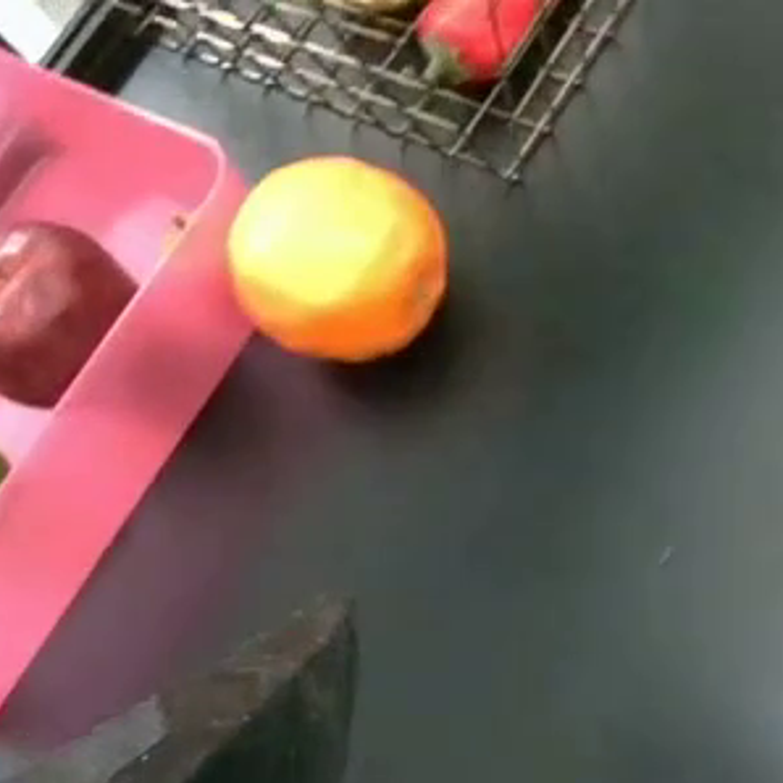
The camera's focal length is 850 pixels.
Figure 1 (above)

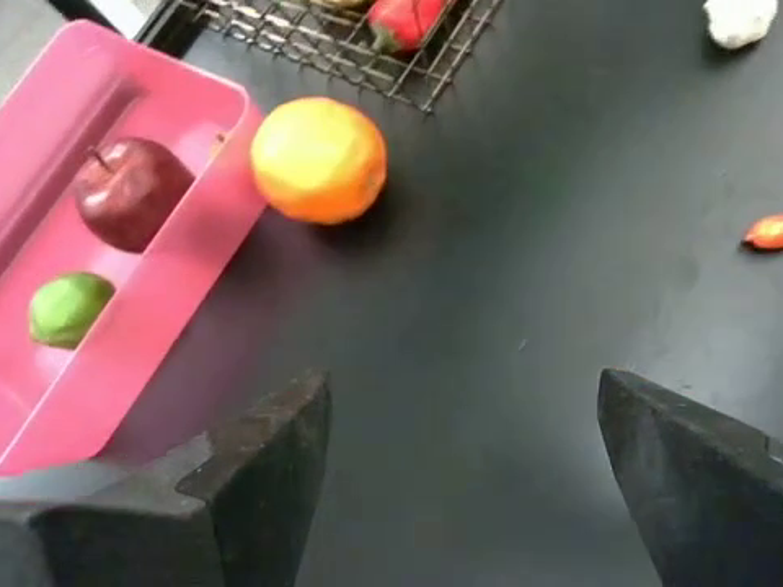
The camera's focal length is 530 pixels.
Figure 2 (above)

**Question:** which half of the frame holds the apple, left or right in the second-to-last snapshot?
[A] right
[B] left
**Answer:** [B] left

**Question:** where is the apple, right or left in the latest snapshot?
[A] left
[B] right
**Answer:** [A] left

